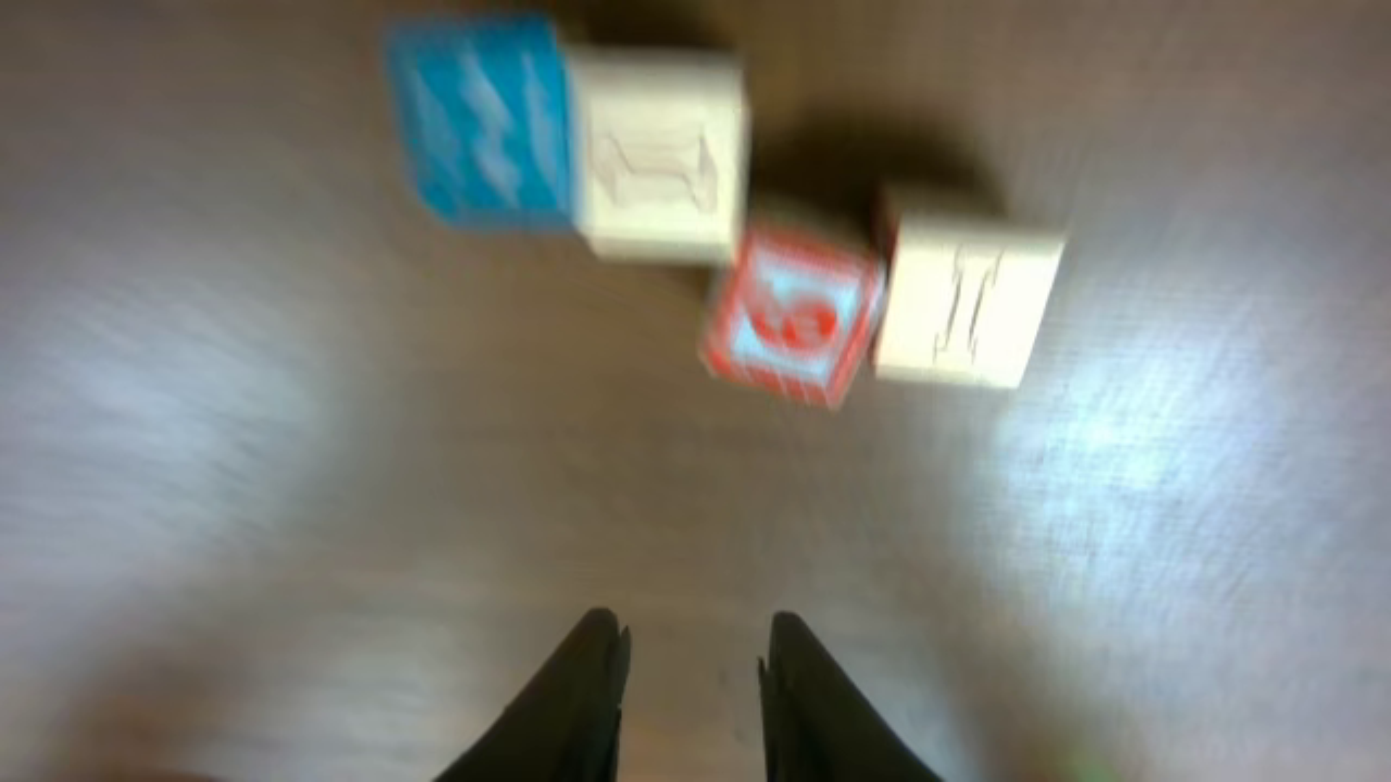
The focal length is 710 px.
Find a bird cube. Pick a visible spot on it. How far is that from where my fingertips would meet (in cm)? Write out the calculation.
Where the fingertips would meet: pixel (687, 647), depth ≈ 9.5 cm
Bird cube: pixel (659, 98), depth ≈ 13.3 cm
Forward = object depth - fingertip depth = 13.3 - 9.5 = 3.8 cm
Right of the fingertips ≈ -0.5 cm
Down from the fingertips ≈ -9.0 cm
Straight-line distance = √(forward² + right² + down²) = √(3.8² + (-0.5)² + (-9.0)²) = 9.8 cm
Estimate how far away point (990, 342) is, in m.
0.15
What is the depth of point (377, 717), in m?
0.27
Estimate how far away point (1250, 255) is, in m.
0.17
